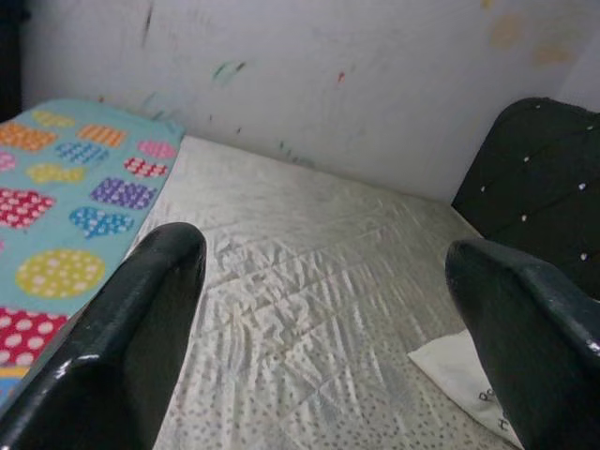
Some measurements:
pixel (258, 160) observed depth: 1426 mm.
pixel (271, 213) depth estimate: 1094 mm.
camera depth of pixel (225, 326): 662 mm.
relative depth pixel (322, 202) wrt pixel (43, 136): 259 mm.
dist pixel (271, 213) to pixel (225, 326): 483 mm.
depth separation pixel (38, 349) to pixel (252, 317): 184 mm.
pixel (252, 317) ↔ pixel (43, 136) distance: 802 mm.
